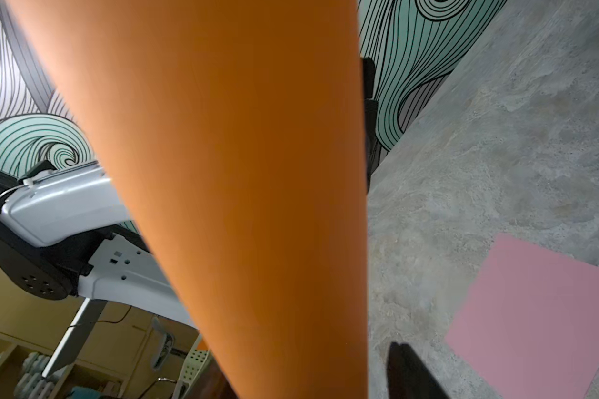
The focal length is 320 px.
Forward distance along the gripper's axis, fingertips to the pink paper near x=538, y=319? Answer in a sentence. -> The approach depth from the fingertips to the pink paper near x=538, y=319 is about 12.5 cm.
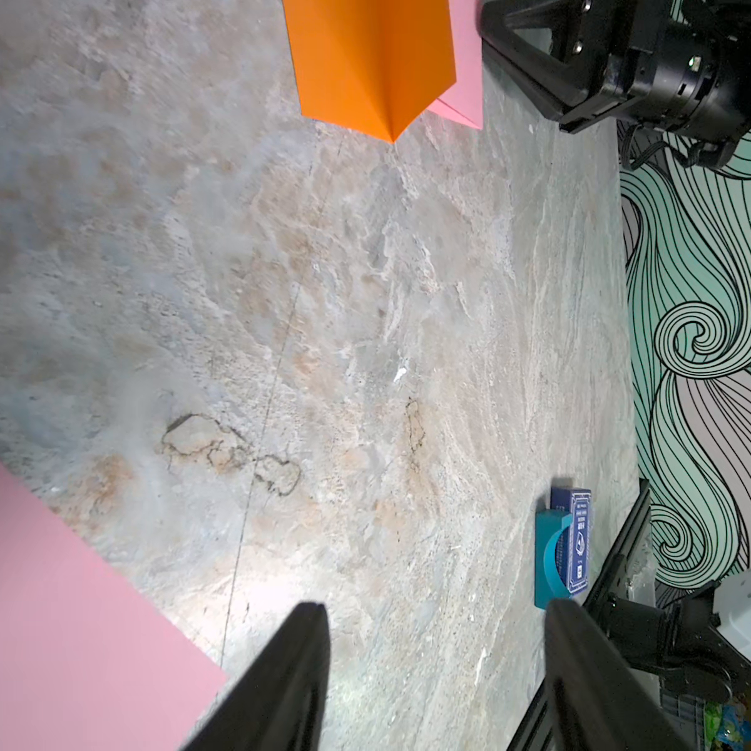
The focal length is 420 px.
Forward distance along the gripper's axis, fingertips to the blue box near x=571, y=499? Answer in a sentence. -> The approach depth from the fingertips to the blue box near x=571, y=499 is about 23.9 cm.
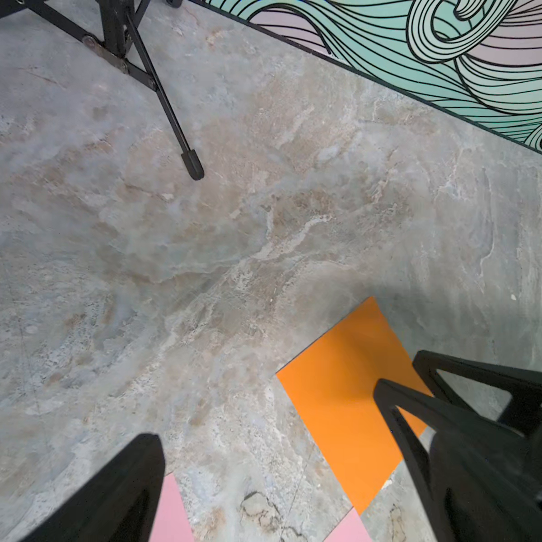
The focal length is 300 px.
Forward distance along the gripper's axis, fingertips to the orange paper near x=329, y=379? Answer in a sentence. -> The approach depth from the fingertips to the orange paper near x=329, y=379 is about 12.9 cm.
